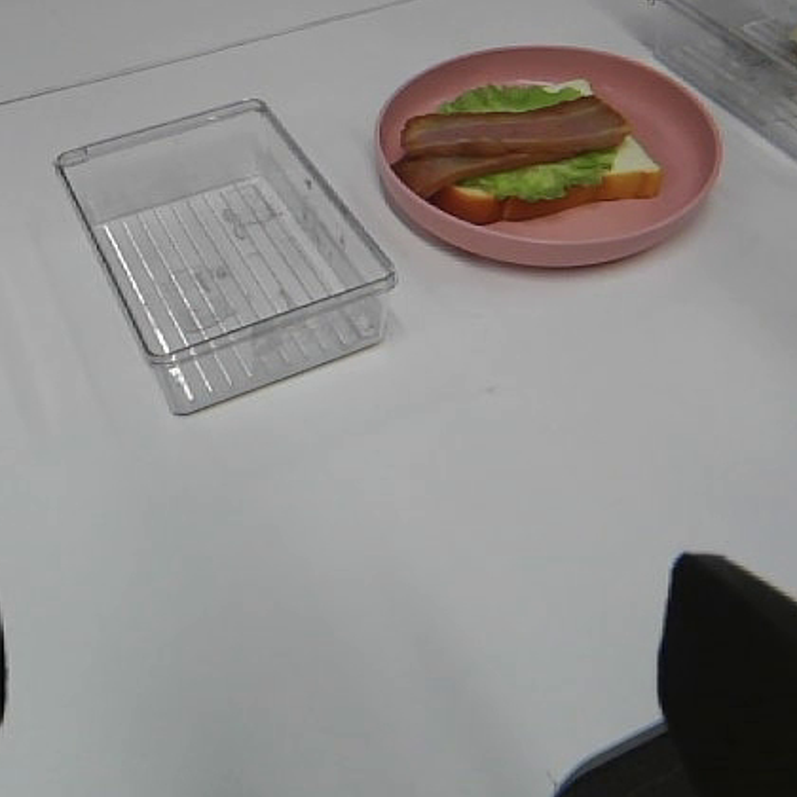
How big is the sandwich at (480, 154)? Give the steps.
Actual span ~ 15.1 cm
Endpoints: (393, 163), (637, 140)
Span in the image = sqrt((637 - 393)**2 + (163 - 140)**2) = 245 px
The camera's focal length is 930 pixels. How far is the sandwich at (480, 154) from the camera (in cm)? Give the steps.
Depth = focal length * actual span / span in the image = 930 * 15.1 / 245 = 57.3 cm
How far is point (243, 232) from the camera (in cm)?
57.5
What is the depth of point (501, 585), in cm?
40.6
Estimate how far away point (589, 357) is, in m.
0.494
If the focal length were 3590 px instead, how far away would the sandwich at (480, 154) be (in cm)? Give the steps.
Depth = focal length * actual span / span in the image = 3590 * 15.1 / 245 = 221.3 cm
